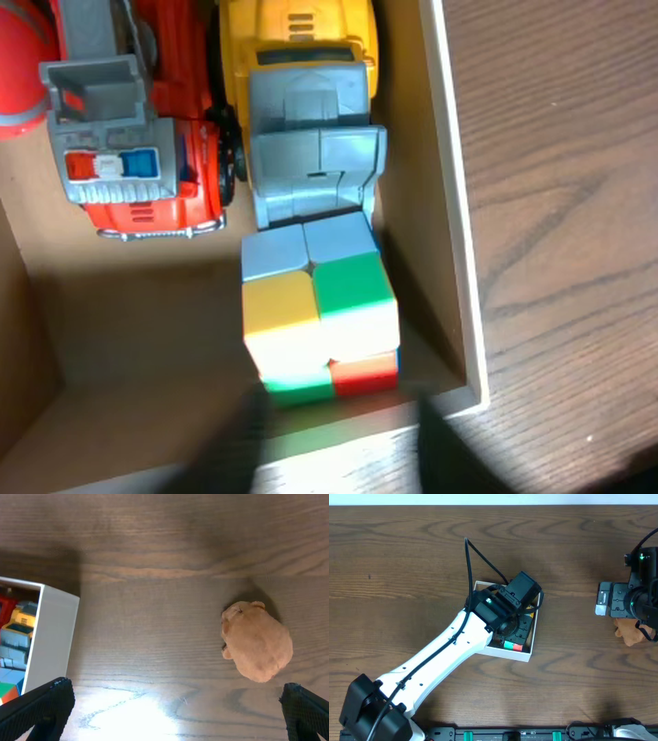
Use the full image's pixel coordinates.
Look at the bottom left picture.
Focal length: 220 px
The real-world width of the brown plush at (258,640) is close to 0.08 m.
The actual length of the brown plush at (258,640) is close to 0.11 m.
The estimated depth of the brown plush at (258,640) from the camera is 0.28 m.
